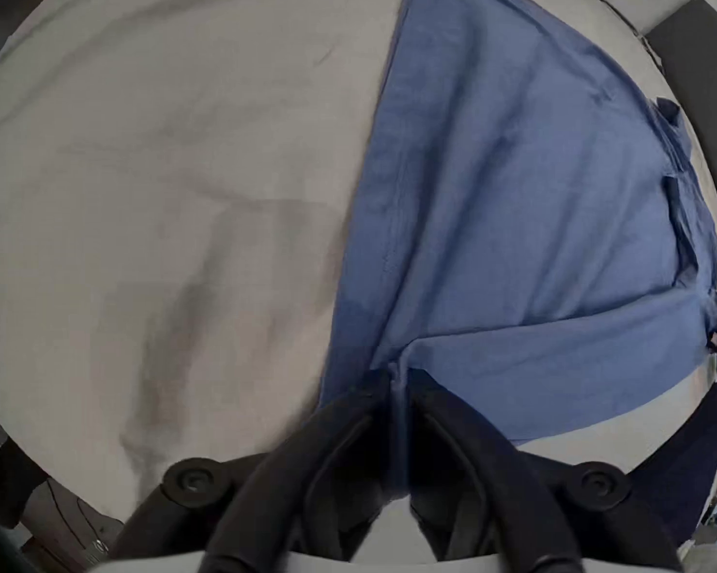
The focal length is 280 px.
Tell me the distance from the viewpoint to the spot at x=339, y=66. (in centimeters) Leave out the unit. 11.5
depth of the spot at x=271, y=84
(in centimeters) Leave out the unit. 10.8
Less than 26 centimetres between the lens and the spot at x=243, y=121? yes
